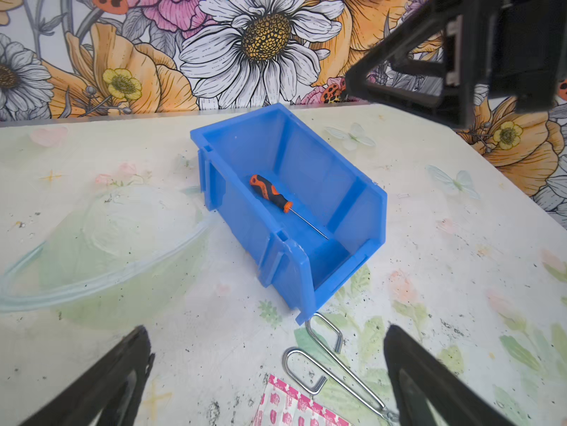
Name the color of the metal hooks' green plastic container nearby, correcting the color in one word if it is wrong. Blue
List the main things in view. A plastic bin, a screwdriver, a bent metal wire tool, a pink-and-white patterned item and a clear plastic object are on a floral-patterned surface.
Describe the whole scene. A blue plastic bin holding a screwdriver sits on a pale tabletop decorated with faded leaves and flowers. Around it are a clear plastic item, a bent metal wire tool and a pink-and-white patterned item. Behind the table is a backdrop of large, colorful printed flowers, and dark gripper parts show at the edges.
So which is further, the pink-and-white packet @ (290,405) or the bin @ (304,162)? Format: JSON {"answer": "bin"}
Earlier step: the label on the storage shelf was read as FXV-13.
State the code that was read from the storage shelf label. The storage shelf label was read as FXV-13.
